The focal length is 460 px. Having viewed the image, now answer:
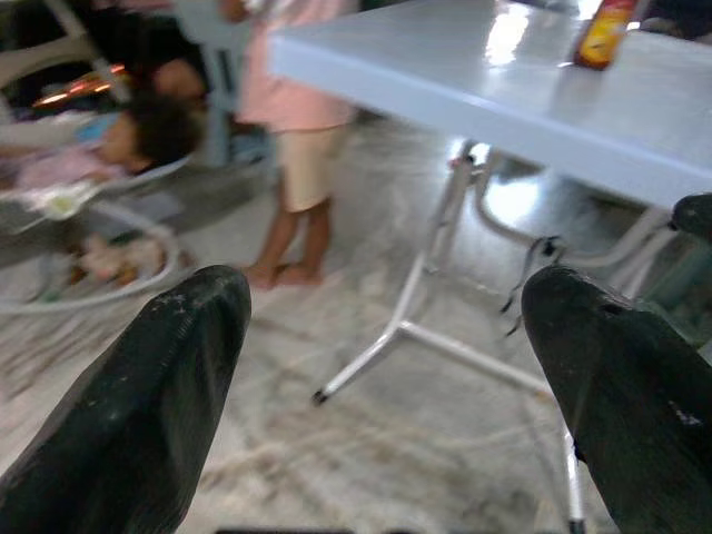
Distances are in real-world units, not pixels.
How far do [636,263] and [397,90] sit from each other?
1.980 ft

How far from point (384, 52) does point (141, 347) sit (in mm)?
505

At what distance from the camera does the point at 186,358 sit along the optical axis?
0.07 meters

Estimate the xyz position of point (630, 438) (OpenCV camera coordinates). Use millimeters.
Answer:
(41, 26, 68)

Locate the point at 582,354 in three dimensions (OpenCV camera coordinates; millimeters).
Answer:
(39, 15, 78)

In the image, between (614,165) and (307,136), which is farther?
(307,136)

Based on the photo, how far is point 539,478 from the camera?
0.91 m

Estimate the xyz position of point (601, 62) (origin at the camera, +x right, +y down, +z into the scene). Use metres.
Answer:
(0.320, -0.268, 0.594)

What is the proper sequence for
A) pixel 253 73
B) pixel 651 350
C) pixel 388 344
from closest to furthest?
pixel 651 350 → pixel 253 73 → pixel 388 344

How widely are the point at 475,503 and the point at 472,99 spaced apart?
757mm

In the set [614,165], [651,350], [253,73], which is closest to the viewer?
[651,350]

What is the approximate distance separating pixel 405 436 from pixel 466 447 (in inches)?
5.12

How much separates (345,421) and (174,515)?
0.94 meters

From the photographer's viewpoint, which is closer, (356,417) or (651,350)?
(651,350)

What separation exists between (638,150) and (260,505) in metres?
0.81

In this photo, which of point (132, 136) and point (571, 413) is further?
point (132, 136)

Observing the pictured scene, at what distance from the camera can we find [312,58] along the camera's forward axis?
1.583 ft

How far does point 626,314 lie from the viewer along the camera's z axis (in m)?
0.07

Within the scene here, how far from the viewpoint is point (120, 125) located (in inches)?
40.69

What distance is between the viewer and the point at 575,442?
0.275 ft

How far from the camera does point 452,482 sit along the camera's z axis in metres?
0.89

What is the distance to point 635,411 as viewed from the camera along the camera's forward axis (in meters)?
0.07

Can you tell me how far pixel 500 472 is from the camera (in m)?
0.92
